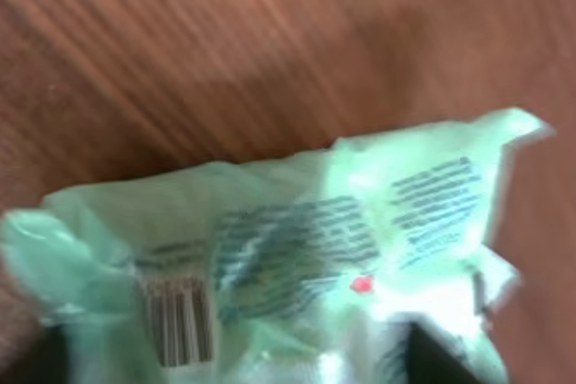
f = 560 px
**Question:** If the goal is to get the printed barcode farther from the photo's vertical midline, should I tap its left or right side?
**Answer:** right

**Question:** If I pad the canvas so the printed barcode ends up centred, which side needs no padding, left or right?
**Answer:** right

